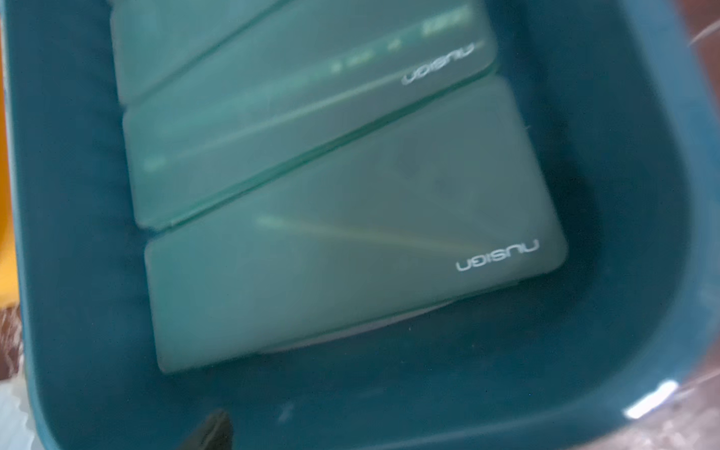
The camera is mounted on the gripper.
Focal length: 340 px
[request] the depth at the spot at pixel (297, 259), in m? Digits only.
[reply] 0.149
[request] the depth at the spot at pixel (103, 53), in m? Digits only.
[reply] 0.205
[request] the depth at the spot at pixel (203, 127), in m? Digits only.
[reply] 0.177
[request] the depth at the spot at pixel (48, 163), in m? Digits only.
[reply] 0.164
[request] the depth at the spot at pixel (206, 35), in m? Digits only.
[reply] 0.182
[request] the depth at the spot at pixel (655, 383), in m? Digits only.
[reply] 0.069
